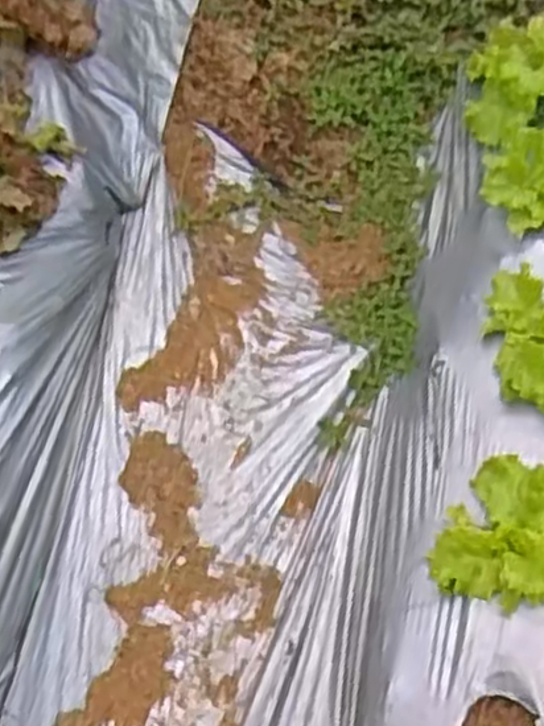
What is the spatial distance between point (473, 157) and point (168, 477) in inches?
21.58

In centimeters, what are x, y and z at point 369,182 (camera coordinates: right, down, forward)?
(12.3, -22.9, 127.8)

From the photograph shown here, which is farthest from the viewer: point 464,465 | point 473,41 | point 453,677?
point 473,41

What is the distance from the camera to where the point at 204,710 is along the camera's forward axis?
104.4 cm

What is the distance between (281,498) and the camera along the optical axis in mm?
1122

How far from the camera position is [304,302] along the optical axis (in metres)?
1.22

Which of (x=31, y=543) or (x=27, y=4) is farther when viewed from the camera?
(x=27, y=4)

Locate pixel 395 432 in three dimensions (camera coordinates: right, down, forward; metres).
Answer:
(0.140, 0.081, 1.111)

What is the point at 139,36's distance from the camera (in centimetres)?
127.2

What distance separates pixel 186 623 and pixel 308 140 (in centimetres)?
64.2

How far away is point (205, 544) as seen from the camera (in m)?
1.10

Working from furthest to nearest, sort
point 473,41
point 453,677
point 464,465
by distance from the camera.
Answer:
1. point 473,41
2. point 464,465
3. point 453,677

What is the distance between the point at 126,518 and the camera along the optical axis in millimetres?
1101

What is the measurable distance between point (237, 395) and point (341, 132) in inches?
15.27

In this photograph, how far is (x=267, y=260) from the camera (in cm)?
123.7

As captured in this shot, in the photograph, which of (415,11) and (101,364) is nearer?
(101,364)

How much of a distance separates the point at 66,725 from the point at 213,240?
0.61 metres

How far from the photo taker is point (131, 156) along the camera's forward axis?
121.7 centimetres

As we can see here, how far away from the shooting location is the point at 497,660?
3.132 ft

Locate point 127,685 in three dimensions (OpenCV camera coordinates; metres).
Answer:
(-0.162, 0.362, 1.046)

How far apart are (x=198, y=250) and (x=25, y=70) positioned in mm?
289

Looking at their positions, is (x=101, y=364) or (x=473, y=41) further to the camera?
(x=473, y=41)

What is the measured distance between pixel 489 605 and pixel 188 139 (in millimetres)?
690
